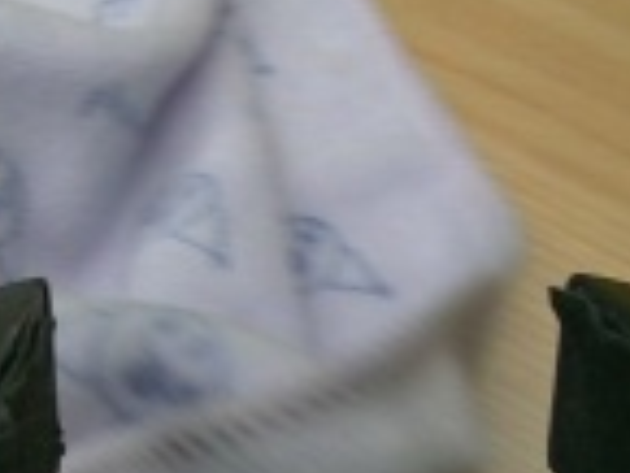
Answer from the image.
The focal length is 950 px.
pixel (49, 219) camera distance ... 17.2 centimeters
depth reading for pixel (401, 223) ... 17.5 centimeters
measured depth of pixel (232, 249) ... 16.7 centimeters
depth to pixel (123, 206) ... 17.5 centimeters
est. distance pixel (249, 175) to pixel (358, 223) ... 2.2 centimeters
